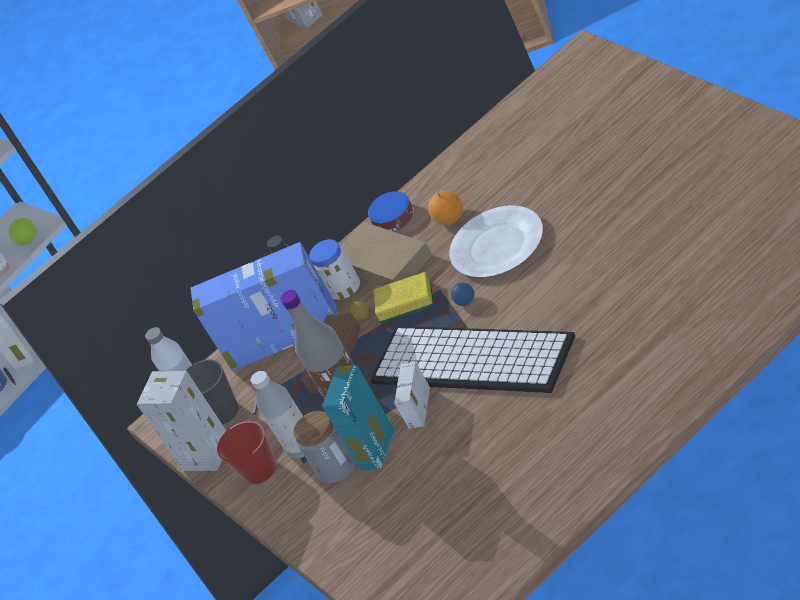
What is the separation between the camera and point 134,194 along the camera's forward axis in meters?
4.037

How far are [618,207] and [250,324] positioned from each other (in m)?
0.707

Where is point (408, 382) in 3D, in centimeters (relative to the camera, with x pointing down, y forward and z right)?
(14.2, 357.0, 1.5)

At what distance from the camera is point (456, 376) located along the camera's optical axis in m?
3.616

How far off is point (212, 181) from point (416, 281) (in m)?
0.557

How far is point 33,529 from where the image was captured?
506.8 cm

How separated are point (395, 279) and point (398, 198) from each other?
8.68 inches

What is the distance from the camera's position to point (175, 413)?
11.818ft

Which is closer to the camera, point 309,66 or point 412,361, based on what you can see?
point 412,361

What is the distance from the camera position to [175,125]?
6.053 metres

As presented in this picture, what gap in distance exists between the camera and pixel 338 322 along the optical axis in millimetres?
3791

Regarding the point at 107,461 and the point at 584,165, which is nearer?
the point at 584,165

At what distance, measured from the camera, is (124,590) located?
480.4 cm

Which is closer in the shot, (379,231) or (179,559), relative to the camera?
(379,231)

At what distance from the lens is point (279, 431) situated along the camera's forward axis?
11.813 ft

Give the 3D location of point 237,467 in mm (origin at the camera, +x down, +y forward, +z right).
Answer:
(291, 3601, -282)

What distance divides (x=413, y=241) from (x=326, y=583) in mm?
756
